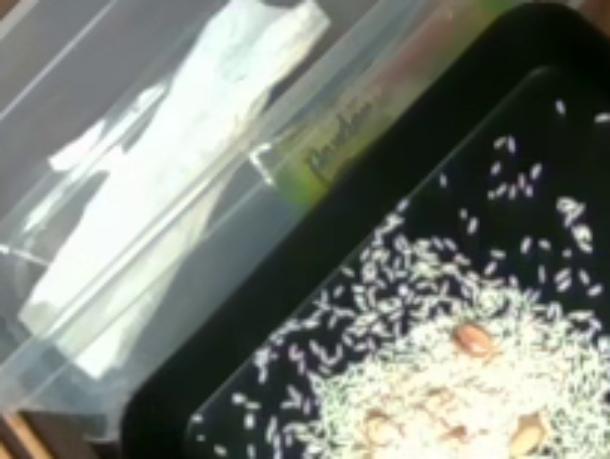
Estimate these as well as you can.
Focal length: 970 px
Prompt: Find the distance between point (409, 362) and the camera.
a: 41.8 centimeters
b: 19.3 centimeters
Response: a

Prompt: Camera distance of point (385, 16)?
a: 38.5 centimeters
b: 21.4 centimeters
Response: a

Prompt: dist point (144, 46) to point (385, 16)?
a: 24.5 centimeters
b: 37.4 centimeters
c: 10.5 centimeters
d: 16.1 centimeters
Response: d

